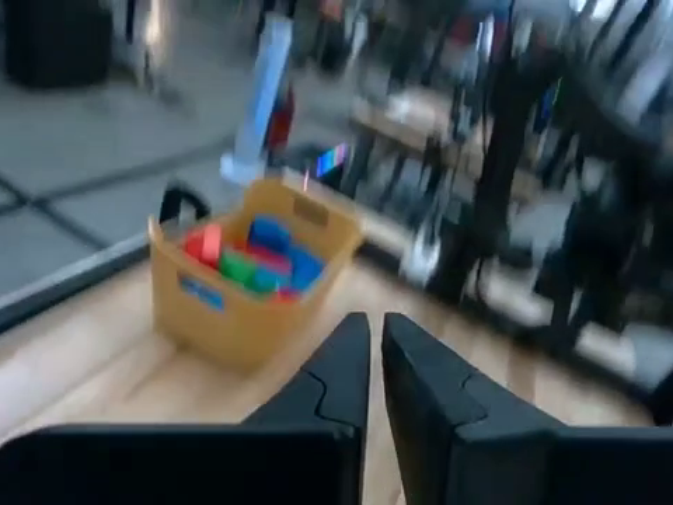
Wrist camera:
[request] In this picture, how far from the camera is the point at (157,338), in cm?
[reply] 50.1 cm
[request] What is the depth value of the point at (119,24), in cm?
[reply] 398.3 cm
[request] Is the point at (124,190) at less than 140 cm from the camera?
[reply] no
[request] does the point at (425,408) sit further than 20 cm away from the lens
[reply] no
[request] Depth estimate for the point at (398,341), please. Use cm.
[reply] 8.8 cm
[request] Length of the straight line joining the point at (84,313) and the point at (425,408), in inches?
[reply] 20.3 in
